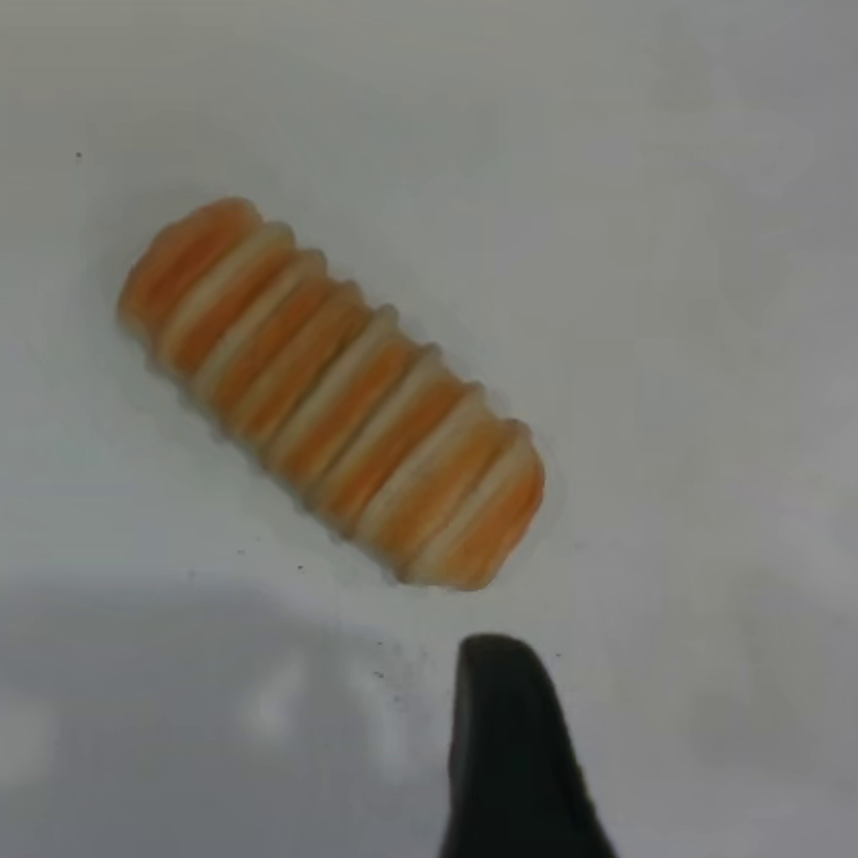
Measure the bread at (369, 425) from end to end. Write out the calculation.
Physical span ≈ 13.2 cm
Edge pixels: (156, 240), (512, 549)
Apparent span = √((512 - 156)² + (549 - 240)²) = 471 px
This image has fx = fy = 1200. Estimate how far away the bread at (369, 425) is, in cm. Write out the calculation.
Distance = focal length × physical span / apparent span = 1200 × 13.2 / 471 = 33.6 cm
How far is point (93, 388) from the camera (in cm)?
36.7
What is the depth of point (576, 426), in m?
0.381
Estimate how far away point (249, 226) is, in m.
0.333
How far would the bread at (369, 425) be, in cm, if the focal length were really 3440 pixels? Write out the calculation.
Distance = focal length × physical span / apparent span = 3440 × 13.2 / 471 = 96.4 cm
